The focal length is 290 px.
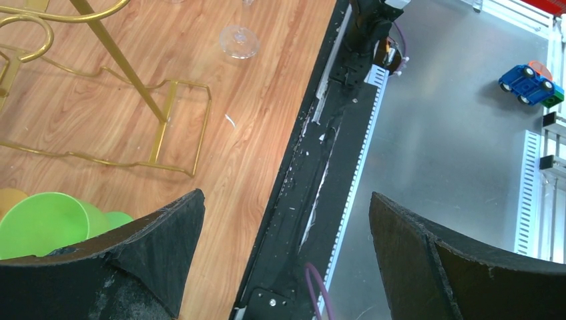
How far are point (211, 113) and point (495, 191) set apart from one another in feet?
1.910

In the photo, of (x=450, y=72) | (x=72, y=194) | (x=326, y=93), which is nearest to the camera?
(x=72, y=194)

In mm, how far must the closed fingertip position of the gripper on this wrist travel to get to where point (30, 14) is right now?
195

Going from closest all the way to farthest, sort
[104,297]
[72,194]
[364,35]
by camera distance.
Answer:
[104,297] → [72,194] → [364,35]

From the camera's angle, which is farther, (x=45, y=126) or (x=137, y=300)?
(x=45, y=126)

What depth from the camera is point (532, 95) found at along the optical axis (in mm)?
625

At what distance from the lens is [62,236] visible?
35.5 centimetres

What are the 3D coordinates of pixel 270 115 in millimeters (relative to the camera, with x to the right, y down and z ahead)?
(-33, -89, 540)

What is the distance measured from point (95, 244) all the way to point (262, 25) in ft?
1.938

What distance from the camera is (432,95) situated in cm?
61.3

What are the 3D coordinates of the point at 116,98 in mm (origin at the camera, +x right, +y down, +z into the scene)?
(-299, -112, 498)

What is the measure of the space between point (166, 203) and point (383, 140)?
0.411 m

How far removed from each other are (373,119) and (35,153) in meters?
0.587

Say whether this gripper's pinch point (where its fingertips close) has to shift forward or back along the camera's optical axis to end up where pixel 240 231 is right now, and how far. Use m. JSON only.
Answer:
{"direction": "forward", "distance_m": 0.329}

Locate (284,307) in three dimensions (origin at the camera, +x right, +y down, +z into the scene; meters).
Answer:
(-0.007, 0.230, 0.455)

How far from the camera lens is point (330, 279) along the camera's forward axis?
1.576 ft

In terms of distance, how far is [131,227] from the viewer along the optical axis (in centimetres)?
9.4

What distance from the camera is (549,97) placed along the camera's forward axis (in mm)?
618

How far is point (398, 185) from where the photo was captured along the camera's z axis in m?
0.546

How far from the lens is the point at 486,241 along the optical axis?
54.9 centimetres

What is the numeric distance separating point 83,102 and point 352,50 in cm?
50.5

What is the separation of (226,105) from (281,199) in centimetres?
20.0

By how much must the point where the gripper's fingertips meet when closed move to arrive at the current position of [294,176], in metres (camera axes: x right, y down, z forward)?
(0.012, 0.007, 0.368)

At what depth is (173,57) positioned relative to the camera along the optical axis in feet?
1.756

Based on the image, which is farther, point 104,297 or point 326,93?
point 326,93

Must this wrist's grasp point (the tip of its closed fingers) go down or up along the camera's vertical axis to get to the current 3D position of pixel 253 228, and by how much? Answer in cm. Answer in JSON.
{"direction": "down", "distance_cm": 9.2}

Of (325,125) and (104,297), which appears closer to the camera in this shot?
(104,297)
